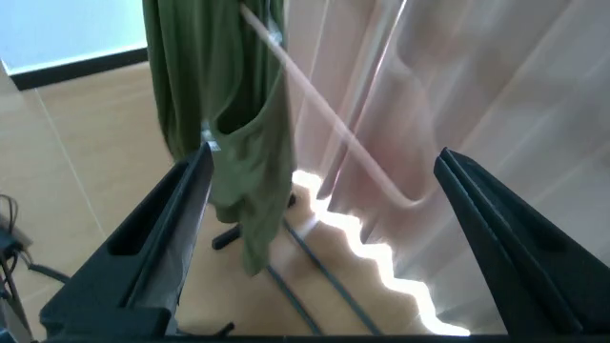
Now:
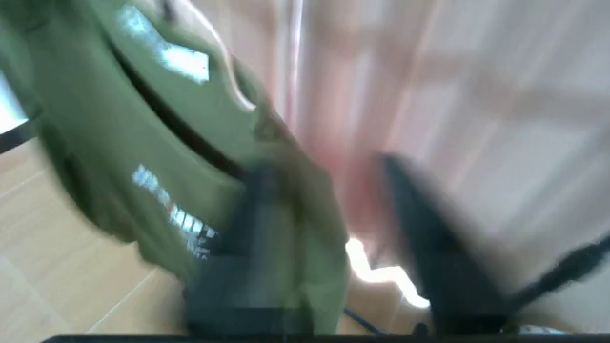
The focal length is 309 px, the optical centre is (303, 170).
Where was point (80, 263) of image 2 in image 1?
[133, 187]
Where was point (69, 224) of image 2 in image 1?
[132, 150]
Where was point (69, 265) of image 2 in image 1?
[123, 186]
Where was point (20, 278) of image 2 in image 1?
[83, 184]
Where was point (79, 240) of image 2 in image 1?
[137, 167]
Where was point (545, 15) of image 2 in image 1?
out of view
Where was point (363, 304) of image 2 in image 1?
[378, 309]
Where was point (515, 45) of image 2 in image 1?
out of view
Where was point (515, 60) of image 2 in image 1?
out of view
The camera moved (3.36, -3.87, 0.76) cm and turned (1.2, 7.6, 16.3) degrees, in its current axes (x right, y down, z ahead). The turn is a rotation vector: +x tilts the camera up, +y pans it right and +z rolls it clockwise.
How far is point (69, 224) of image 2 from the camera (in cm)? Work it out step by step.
Match in image 1: (132, 150)
Lens distortion: small
Corrected for the turn = (132, 150) rotated by (-1.2, -7.6, -16.3) degrees = (77, 214)
Disparity in y = 214 − 224 = -10 px
Pixels from centre = 214 − 170 = 44 px
Depth = (focal length × move down − pixels from centre × move ahead) ÷ disparity = (309 × (-3.87) − 44 × 0.76) ÷ (-10) = (-1195.83 − 33.44) ÷ (-10) = -1229.27 ÷ (-10) = 122.9 cm
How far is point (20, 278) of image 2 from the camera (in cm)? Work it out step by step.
Match in image 1: (83, 184)
Lens distortion: too large to triangulate
Depth by eye ≈ 107.4 cm
